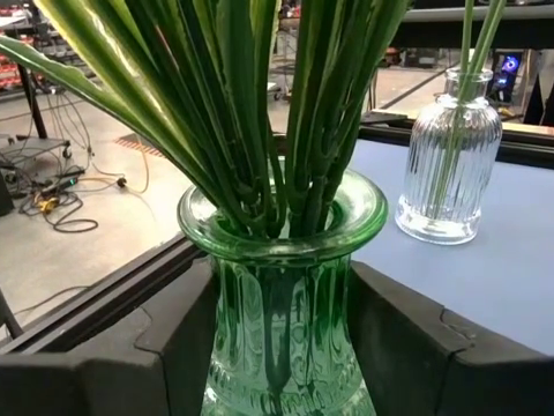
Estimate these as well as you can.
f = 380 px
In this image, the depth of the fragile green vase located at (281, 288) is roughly 85 millimetres.
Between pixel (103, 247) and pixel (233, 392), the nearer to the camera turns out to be pixel (233, 392).
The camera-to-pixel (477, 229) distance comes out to 319 millimetres.
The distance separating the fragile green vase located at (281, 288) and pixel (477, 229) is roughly 285 millimetres.
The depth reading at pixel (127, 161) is 2863 millimetres.
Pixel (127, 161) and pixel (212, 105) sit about 3049 millimetres from each other.
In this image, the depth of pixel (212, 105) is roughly 70 millimetres.
